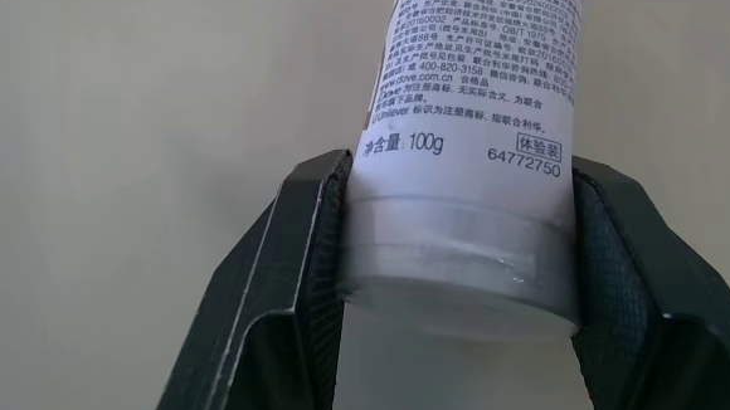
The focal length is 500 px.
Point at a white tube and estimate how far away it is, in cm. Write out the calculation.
Position in the image: (485, 57)
Edges: (375, 81), (572, 90)
Size in the image = sqrt((572 - 375)^2 + (90 - 81)^2) = 197 px
Physical size ≈ 3.6 cm
Distance from the camera = focal length * physical size / size in the image = 500 * 3.6 / 197 = 9.1 cm
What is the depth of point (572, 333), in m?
0.08
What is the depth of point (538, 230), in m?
0.07
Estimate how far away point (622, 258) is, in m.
0.06
